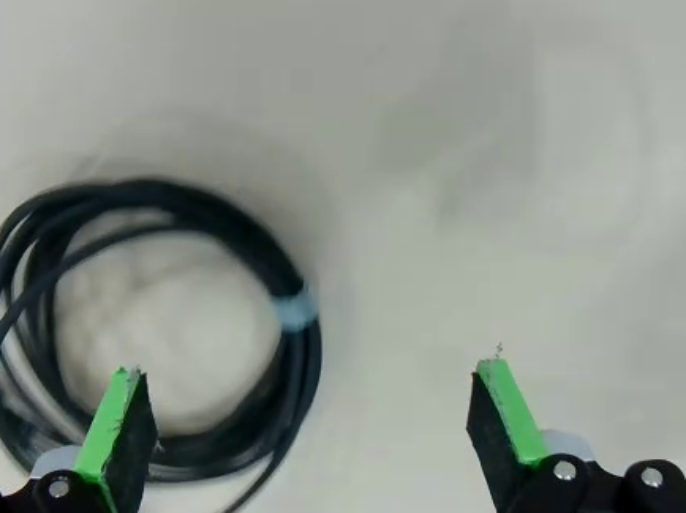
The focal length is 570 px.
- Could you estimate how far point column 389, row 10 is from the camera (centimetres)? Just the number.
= 18.6
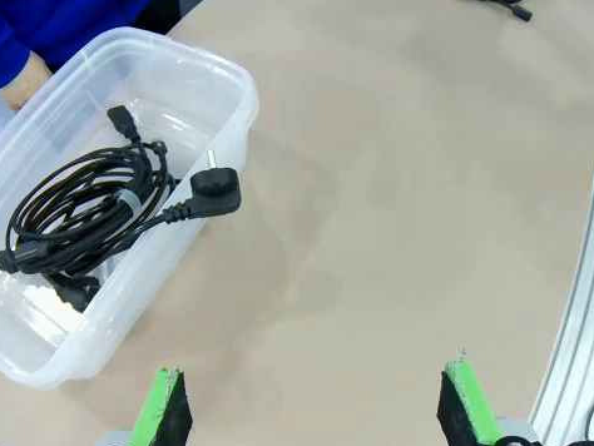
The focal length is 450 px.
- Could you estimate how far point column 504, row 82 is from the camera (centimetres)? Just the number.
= 55.1
